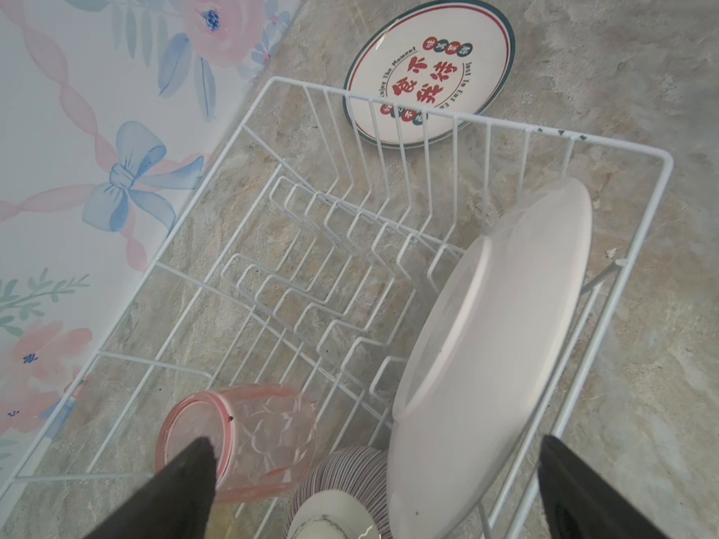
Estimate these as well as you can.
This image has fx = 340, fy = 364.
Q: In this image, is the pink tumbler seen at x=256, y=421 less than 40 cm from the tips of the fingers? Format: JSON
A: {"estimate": true}
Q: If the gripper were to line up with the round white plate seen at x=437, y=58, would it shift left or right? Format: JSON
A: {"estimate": "right"}
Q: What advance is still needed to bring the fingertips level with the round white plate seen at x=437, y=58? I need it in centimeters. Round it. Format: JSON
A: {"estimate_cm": 41}
